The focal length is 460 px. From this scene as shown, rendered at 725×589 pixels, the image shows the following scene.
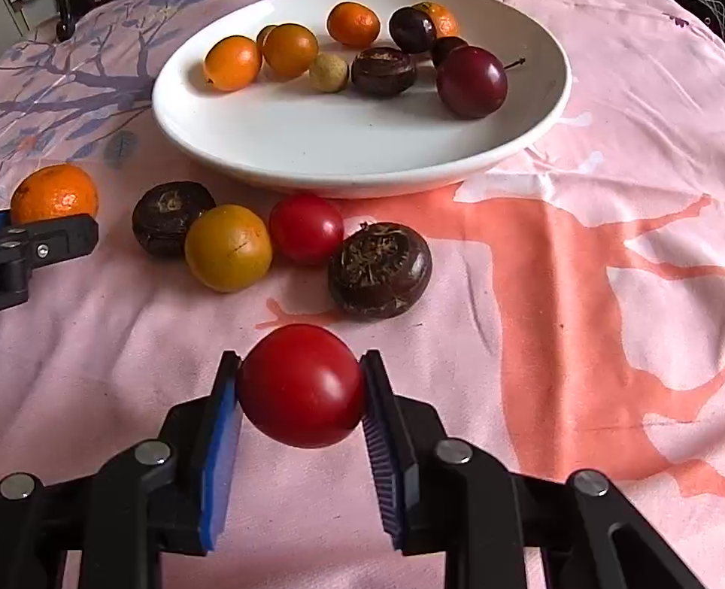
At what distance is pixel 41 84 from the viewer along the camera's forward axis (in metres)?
0.36

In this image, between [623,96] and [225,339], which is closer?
[225,339]

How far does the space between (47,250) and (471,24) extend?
0.31 m

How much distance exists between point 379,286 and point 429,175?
50mm

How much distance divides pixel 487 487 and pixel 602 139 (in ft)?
0.76

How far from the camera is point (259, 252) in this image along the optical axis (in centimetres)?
18.1

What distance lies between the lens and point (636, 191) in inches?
8.16

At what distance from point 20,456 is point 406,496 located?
16.7 centimetres

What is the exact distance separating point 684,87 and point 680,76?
0.02m

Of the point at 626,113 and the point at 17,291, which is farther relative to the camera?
the point at 626,113

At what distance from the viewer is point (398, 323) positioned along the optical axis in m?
0.18

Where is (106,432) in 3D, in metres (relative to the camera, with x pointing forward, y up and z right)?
(0.156, -0.057, -0.098)

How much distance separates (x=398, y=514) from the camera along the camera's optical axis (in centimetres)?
7.4

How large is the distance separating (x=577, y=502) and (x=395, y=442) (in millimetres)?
36

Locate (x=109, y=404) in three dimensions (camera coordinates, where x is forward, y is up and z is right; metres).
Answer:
(0.164, -0.047, -0.100)

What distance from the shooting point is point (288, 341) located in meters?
0.11

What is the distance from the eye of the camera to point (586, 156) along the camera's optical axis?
0.22 meters

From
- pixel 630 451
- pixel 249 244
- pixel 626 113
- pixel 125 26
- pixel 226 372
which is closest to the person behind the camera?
pixel 226 372

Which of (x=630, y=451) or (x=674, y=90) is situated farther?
(x=674, y=90)

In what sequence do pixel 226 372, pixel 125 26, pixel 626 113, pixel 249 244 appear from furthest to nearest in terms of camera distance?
pixel 125 26, pixel 626 113, pixel 249 244, pixel 226 372

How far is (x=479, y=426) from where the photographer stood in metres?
0.15

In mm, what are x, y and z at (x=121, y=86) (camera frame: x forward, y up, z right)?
(316, 171, -197)

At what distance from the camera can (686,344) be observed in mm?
159
